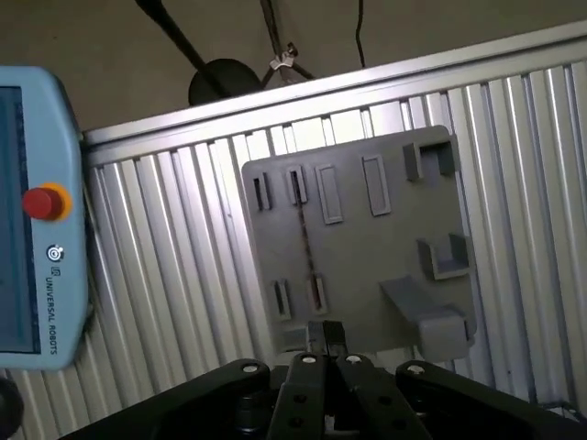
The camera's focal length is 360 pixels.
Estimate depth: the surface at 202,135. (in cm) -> About 36.8 centimeters from the camera.
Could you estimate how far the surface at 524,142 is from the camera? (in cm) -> That's 35.6 centimeters.
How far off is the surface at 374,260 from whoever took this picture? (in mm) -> The depth is 366 millimeters.
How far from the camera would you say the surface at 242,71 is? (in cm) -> Somewhere near 112.0 centimeters.
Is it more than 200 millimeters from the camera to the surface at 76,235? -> yes
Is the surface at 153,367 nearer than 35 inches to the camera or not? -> yes
